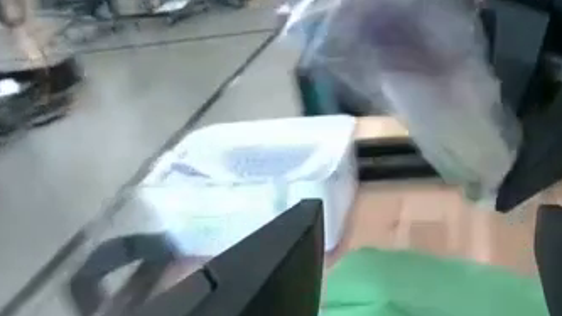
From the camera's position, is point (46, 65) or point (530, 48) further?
point (46, 65)

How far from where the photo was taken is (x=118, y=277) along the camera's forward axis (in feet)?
1.82

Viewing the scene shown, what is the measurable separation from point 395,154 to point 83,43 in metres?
5.33

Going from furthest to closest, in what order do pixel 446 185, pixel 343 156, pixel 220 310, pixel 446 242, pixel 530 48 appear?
pixel 446 185, pixel 343 156, pixel 446 242, pixel 530 48, pixel 220 310

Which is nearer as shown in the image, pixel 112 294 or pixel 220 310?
pixel 220 310

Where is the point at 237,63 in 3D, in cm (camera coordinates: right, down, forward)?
(-30.7, -71.1, 421.0)

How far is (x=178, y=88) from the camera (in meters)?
3.97

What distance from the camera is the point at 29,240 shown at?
8.331ft

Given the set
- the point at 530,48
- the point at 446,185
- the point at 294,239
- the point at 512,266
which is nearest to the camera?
the point at 294,239

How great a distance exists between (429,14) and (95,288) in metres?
0.49

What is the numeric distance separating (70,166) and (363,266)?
294.6cm

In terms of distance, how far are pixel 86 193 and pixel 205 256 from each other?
241.3 centimetres

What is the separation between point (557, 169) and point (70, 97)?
442.4 centimetres

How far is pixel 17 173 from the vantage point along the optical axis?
324.7cm

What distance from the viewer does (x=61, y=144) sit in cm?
350.3

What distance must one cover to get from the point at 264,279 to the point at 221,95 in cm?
361.3

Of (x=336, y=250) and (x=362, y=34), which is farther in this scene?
(x=336, y=250)

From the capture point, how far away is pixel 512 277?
43.8 centimetres

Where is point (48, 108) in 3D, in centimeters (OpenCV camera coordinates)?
(-154.8, -33.9, 405.4)

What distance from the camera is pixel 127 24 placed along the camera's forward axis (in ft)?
19.11

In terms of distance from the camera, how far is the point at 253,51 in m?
4.41

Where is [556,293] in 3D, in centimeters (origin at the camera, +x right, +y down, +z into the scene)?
(4.8, 2.4, 8.9)

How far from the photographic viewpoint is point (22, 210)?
9.278 feet
